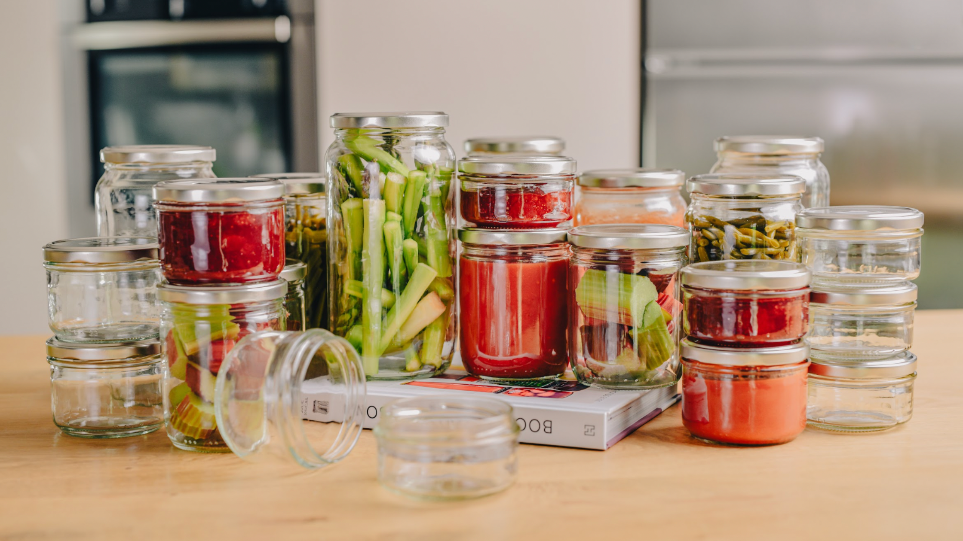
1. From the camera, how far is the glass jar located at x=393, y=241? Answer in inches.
roughly 38.7 inches
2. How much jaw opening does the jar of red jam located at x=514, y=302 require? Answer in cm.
roughly 7.6 centimeters
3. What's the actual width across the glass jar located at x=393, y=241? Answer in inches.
roughly 3.6 inches
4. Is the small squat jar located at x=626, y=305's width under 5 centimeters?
no
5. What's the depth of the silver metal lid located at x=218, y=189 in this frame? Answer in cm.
roughly 87.7 centimeters
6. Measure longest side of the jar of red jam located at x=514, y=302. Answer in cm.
roughly 10.7 centimeters
